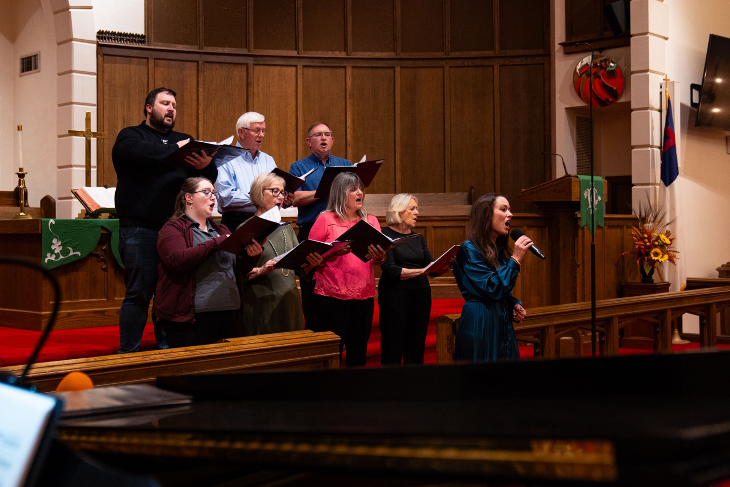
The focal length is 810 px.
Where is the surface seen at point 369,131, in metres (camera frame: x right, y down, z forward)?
(0.05, -1.22, 8.84)

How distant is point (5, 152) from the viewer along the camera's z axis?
8533 millimetres

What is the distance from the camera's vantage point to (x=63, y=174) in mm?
7483

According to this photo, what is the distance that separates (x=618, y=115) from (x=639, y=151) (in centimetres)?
120

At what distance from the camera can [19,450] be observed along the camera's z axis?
0.76m

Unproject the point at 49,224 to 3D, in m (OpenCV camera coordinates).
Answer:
(-2.08, -0.13, 5.23)

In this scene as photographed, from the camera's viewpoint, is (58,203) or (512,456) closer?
(512,456)

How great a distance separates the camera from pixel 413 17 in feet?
29.1

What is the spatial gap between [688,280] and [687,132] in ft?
4.96

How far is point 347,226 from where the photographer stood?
4.18 meters

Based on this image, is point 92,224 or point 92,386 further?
point 92,224

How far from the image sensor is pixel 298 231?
15.8 ft

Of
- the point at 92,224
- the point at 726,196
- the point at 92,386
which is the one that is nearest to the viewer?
the point at 92,386

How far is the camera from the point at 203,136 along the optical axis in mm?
8159

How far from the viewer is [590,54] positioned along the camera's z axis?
824cm

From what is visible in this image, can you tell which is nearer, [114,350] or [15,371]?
[15,371]

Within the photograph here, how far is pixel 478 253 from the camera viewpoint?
3770 mm

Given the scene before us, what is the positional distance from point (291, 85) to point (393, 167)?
1.41 meters

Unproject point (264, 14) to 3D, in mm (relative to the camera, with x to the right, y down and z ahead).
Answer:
(-1056, -2413, 8437)

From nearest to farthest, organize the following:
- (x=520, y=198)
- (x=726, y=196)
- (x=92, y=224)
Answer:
(x=92, y=224) → (x=520, y=198) → (x=726, y=196)

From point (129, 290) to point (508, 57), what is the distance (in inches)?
238

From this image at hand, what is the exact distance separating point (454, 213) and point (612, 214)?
5.23 feet

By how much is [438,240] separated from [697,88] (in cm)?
301
